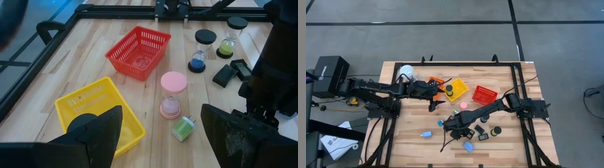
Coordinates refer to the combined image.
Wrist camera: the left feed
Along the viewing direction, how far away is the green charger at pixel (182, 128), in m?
Depth: 0.275 m.
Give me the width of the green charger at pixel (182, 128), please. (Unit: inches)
Probably around 1.1 in.
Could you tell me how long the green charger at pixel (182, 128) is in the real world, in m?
That's around 0.042 m.
